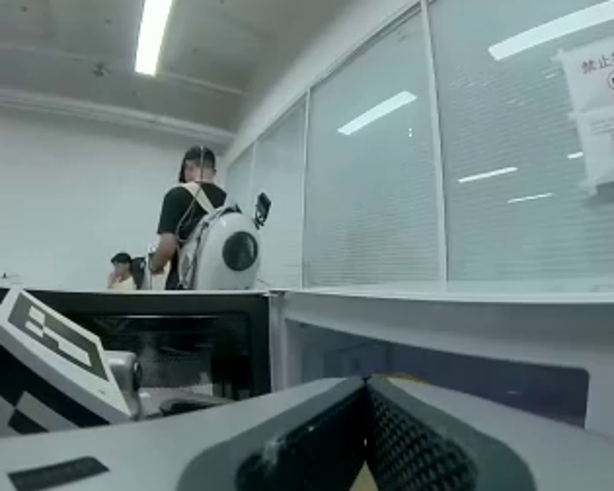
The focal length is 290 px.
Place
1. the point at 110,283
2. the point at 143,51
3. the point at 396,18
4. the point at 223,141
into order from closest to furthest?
the point at 396,18
the point at 143,51
the point at 110,283
the point at 223,141

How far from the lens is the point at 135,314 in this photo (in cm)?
26.3

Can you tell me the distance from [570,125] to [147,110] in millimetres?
4031

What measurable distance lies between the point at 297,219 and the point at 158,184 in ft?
7.657

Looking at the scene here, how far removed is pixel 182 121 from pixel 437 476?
3.776 metres

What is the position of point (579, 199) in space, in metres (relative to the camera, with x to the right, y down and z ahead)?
(0.740, -0.122, 0.591)

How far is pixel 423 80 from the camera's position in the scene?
1.101 meters

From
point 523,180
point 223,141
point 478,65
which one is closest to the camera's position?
point 523,180

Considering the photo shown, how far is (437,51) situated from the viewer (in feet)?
3.395

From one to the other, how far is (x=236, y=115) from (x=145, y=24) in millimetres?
1770

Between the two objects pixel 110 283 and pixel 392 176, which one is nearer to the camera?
pixel 392 176

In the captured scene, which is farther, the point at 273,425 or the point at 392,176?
the point at 392,176

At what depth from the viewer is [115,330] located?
26.0cm

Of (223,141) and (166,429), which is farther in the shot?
(223,141)

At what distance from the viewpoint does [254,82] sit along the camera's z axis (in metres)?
3.129

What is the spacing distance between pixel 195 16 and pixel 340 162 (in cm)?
247.4

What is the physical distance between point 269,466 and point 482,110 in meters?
1.141

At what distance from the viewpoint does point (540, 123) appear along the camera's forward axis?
0.680 m

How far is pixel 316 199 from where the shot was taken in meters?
1.779

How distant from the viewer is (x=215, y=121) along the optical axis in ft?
12.151

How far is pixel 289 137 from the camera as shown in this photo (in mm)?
2199

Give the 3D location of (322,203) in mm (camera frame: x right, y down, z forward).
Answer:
(87, -245, 1718)

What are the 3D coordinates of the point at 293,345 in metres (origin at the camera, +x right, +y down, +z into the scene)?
(-0.016, 0.107, 0.313)
